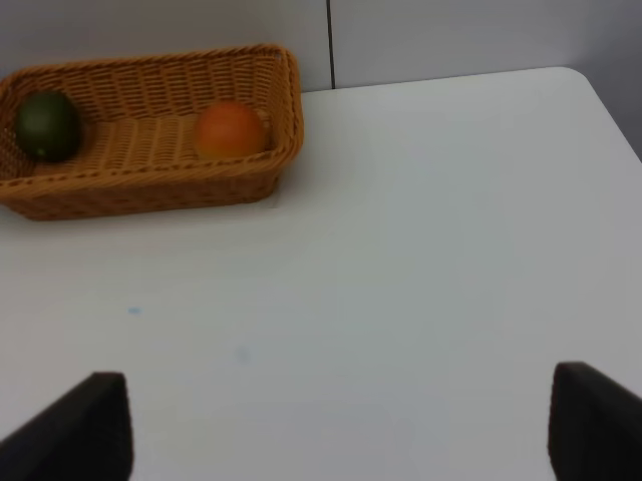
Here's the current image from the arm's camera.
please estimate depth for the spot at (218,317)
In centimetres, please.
46.8 centimetres
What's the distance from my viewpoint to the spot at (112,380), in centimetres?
11.3 centimetres
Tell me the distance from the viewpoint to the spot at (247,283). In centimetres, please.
49.0 centimetres
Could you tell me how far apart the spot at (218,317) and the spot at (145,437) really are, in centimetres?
10.3 centimetres
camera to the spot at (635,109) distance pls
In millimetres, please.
727 millimetres
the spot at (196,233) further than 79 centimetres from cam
No
